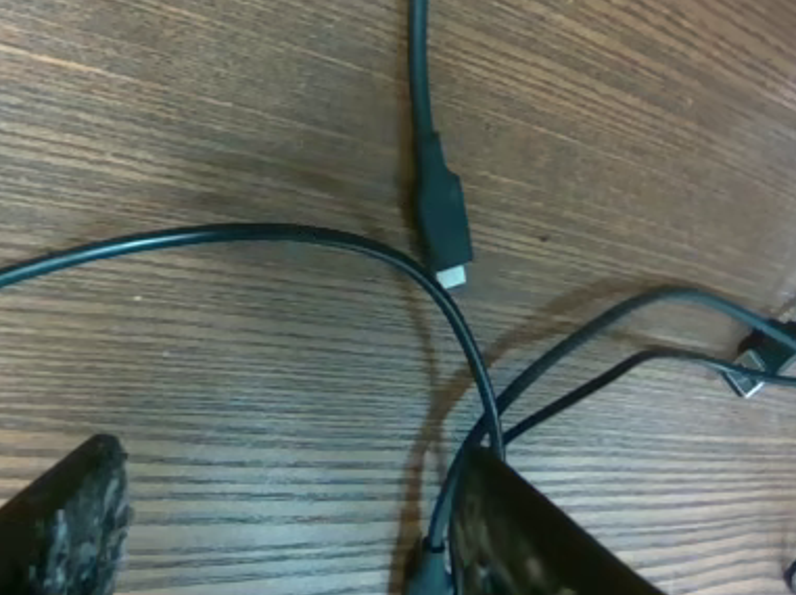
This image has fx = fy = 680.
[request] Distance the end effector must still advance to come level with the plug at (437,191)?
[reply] 0.08 m
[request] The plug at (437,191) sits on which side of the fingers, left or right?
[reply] right
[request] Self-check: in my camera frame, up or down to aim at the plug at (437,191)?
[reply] up
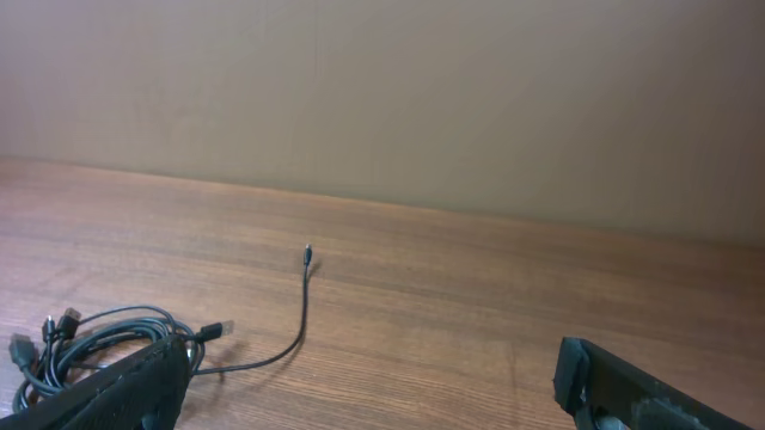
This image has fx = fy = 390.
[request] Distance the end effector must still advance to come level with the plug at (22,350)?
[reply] 0.16 m
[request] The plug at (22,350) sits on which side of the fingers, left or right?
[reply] left
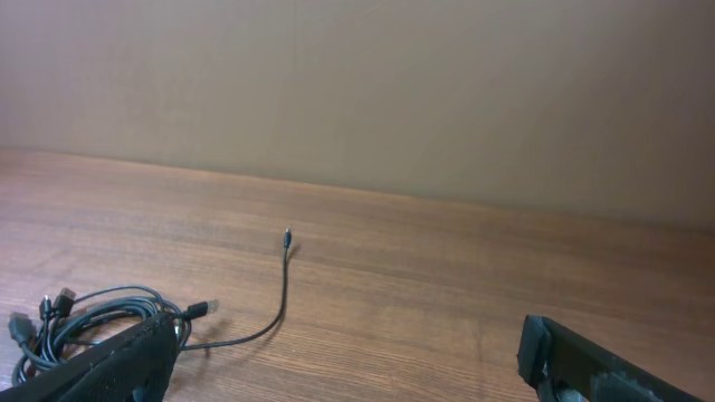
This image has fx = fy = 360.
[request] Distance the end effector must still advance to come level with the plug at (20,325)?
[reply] 0.16 m
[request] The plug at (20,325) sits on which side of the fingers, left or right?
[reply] left
